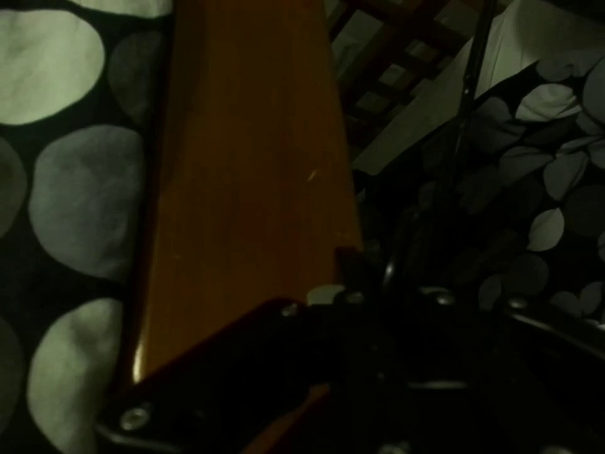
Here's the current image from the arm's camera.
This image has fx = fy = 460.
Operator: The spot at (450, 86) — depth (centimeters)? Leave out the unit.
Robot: 109.5
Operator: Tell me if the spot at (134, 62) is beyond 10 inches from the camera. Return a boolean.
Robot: False
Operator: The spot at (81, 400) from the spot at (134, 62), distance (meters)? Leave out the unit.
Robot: 0.110
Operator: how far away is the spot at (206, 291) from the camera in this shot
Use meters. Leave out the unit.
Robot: 0.142
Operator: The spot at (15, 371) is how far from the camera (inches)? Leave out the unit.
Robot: 4.1
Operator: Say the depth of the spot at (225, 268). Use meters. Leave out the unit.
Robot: 0.149
